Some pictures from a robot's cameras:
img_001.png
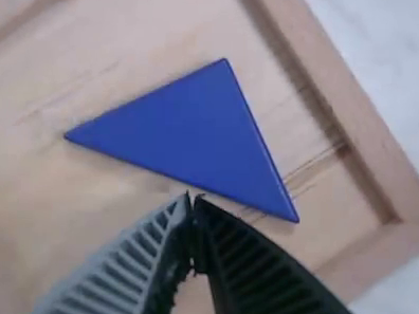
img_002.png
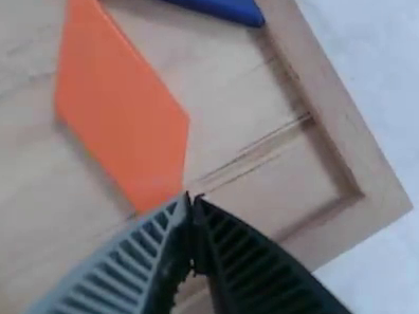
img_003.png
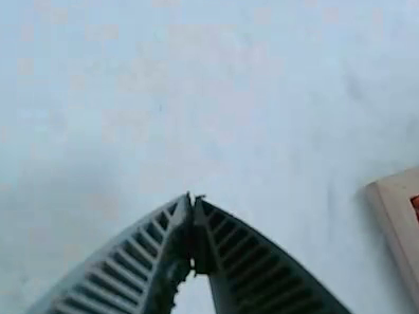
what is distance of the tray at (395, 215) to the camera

0.164 m

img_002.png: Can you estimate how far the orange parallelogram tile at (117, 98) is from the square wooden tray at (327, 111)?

0.057 m

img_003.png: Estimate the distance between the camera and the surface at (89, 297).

0.094 m

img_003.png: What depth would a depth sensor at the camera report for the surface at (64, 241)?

0.164 m

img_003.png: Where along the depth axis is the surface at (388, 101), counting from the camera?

0.183 m

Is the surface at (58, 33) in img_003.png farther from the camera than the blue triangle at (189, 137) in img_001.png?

yes

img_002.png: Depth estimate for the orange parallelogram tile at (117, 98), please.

0.125 m

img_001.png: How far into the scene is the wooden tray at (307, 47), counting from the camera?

0.128 m

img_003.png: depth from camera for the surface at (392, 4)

0.194 m

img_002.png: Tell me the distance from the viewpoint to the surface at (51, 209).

0.129 m

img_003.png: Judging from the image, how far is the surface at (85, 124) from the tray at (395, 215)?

0.114 m

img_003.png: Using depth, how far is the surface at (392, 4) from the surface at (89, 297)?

0.167 m

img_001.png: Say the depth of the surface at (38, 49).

0.130 m

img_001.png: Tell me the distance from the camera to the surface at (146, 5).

0.128 m

